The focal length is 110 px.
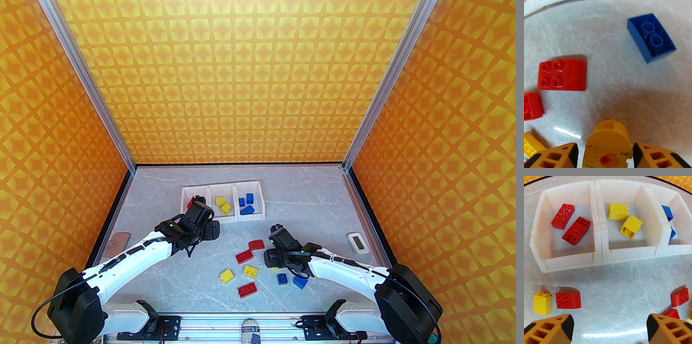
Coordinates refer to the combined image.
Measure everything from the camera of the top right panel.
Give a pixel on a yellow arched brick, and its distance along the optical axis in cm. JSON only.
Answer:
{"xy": [606, 139], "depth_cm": 7.8}

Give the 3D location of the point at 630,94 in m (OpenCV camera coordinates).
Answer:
(0.023, 0.011, 0.112)

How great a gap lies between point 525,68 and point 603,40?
0.402ft

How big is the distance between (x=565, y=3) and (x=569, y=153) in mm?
201

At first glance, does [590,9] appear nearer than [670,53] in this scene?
No

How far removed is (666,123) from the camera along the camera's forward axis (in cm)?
10.5

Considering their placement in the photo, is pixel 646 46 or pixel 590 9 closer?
pixel 646 46

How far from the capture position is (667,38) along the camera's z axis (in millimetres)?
90

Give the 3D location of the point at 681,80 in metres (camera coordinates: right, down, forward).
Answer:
(0.086, -0.005, 0.107)

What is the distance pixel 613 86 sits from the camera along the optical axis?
11.4 cm

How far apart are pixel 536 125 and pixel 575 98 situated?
77 mm

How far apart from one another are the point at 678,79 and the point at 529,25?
0.820ft

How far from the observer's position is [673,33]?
111 millimetres

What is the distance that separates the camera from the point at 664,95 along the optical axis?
108 mm

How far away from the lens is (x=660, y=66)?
0.362 ft

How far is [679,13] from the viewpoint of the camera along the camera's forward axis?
4.39 inches

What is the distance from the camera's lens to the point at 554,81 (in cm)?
10.0
